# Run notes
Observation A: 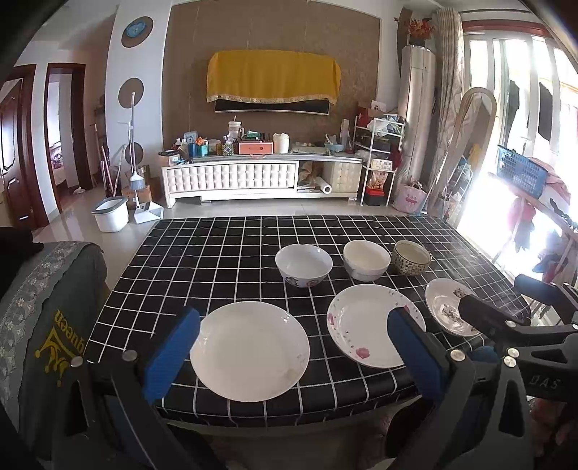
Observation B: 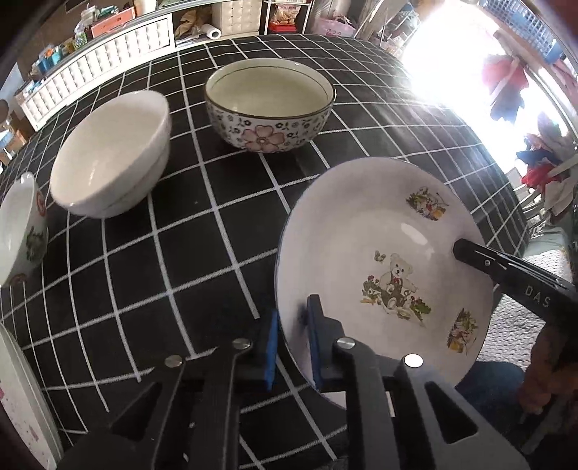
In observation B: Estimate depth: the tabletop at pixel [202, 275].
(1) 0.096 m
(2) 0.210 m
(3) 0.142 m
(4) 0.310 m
(3) 0.142 m
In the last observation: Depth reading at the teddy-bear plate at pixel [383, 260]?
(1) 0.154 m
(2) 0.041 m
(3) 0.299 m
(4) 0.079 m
(1) 0.154 m
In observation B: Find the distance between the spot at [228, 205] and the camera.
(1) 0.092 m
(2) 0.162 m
(2) 0.162 m
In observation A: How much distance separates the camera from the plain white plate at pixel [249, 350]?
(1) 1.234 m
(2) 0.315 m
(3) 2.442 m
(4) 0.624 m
(2) 0.315 m
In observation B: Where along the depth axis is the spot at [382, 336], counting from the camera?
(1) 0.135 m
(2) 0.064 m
(1) 0.135 m
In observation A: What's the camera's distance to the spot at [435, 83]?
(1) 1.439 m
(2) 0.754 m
(1) 1.439 m
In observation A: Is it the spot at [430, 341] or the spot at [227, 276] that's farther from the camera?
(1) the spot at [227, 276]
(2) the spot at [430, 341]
(1) the spot at [227, 276]
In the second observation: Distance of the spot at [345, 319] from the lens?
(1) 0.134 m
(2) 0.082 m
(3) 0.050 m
(1) 0.134 m
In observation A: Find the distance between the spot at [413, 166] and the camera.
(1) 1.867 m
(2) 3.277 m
(1) 1.867 m
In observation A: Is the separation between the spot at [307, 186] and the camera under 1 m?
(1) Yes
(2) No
(2) No
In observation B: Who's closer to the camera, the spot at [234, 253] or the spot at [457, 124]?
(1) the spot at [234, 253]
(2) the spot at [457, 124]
(1) the spot at [234, 253]
